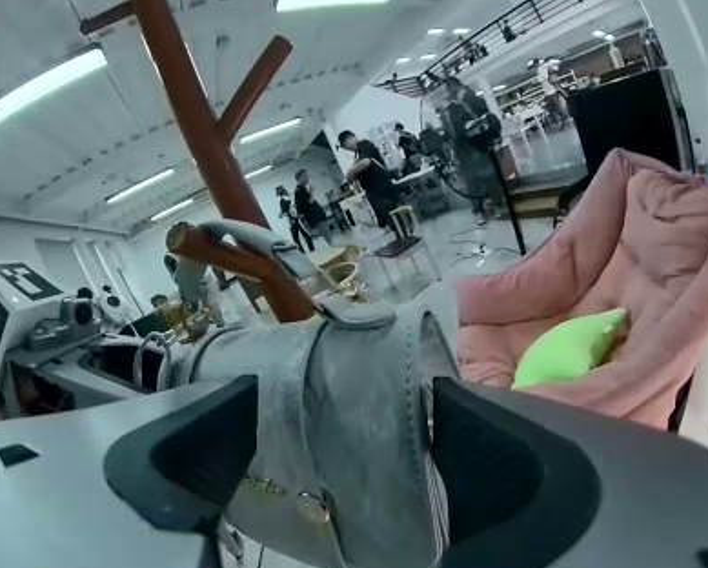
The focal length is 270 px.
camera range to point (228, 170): 19cm
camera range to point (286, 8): 142cm
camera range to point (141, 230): 443cm
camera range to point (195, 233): 13cm
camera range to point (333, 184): 480cm
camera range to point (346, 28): 247cm
